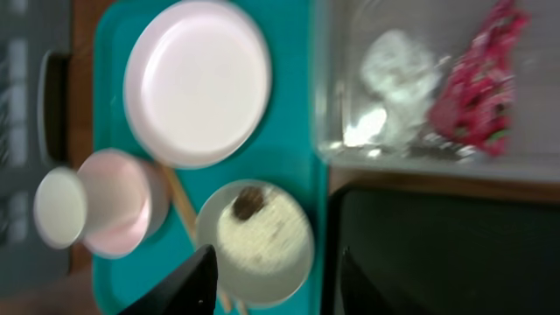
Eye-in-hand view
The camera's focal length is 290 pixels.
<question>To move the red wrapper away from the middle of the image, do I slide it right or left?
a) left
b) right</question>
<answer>b</answer>
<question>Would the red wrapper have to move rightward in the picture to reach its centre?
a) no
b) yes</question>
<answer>a</answer>
